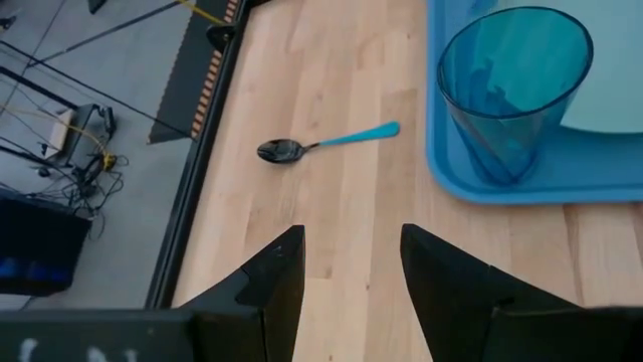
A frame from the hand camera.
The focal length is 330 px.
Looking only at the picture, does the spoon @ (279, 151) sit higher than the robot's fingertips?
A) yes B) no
A

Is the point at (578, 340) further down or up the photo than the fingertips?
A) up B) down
B

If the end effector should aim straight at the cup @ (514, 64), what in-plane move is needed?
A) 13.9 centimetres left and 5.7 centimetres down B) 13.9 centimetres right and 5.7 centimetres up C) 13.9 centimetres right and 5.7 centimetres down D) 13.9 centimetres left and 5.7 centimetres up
B

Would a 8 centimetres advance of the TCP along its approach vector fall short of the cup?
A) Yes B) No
A

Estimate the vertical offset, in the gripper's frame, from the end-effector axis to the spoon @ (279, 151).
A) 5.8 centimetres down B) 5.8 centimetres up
A

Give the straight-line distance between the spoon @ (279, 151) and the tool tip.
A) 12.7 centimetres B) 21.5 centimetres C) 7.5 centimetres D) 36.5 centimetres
D

